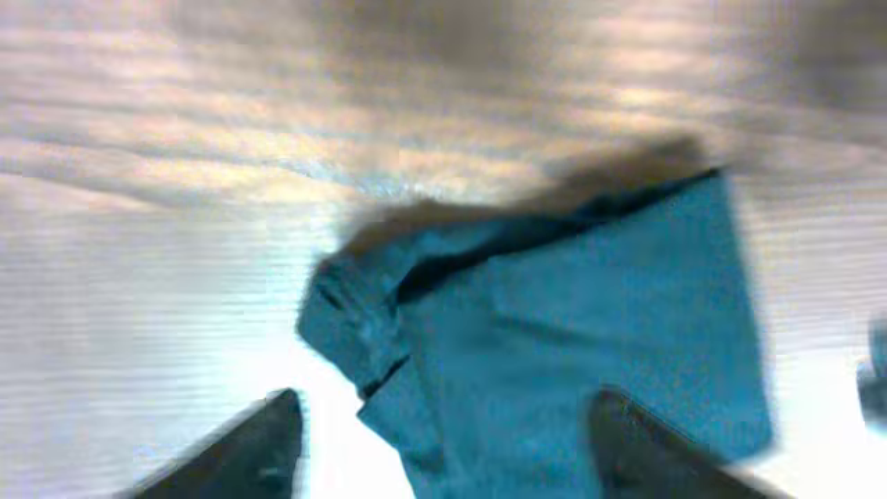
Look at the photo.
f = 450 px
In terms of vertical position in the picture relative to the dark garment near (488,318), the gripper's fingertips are further down.
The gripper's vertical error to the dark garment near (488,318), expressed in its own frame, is 4.8 centimeters down.
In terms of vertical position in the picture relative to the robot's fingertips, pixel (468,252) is further up.
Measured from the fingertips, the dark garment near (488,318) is 11.5 centimeters away.
